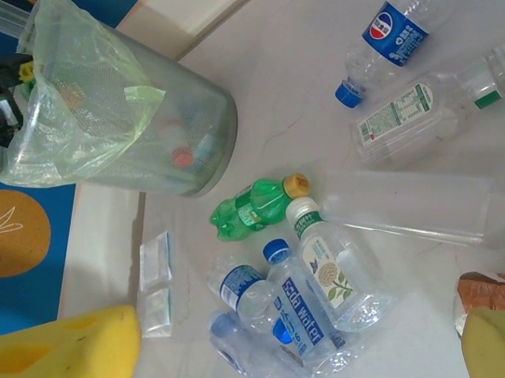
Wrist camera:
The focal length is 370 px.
<question>Tell me the distance from the viewpoint to the green bottle. Roughly is fine. Don't use digits.</question>
<answer>forty-six centimetres</answer>
<question>How far to the side of the end effector does the green bottle lie? Roughly is fine. Don't use digits.</question>
<answer>left: five centimetres</answer>
